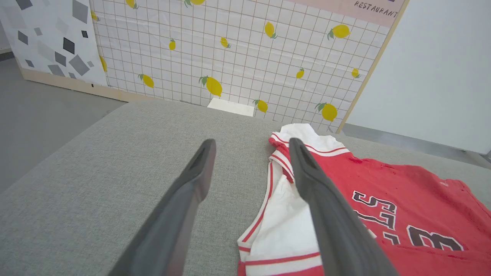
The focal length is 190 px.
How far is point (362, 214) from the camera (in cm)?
25.5
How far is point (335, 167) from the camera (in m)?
0.323
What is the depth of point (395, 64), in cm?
95.3
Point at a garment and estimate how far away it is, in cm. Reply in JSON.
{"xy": [423, 216], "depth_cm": 26.6}
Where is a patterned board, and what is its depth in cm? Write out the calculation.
Position in the image: (275, 55)
Opposite edges: (94, 24), (365, 77)
Apparent size = sqrt((365 - 94)^2 + (77 - 24)^2) = 276 px
Real size: about 124.7 cm
Depth = focal length * real size / apparent size = 190 * 124.7 / 276 = 85.8 cm
